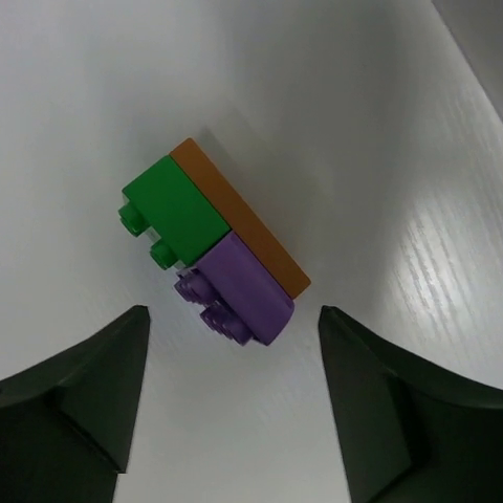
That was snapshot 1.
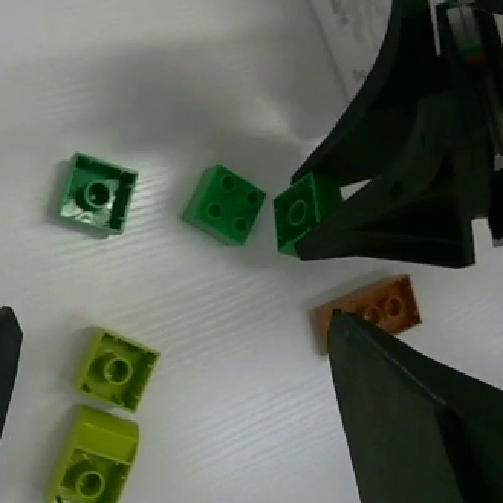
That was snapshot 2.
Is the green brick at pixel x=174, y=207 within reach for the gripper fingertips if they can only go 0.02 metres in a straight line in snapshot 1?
No.
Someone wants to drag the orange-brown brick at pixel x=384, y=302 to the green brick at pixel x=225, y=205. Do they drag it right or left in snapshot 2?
Left.
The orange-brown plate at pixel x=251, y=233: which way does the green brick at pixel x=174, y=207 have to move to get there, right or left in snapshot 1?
Right.
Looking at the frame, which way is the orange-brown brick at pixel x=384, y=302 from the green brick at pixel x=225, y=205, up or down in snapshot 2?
Down.
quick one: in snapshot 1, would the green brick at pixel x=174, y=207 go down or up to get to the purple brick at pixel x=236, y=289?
Down.
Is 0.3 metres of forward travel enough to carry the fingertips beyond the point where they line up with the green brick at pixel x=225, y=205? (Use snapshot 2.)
Yes.
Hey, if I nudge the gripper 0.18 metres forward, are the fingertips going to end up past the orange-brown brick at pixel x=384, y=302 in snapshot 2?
Yes.
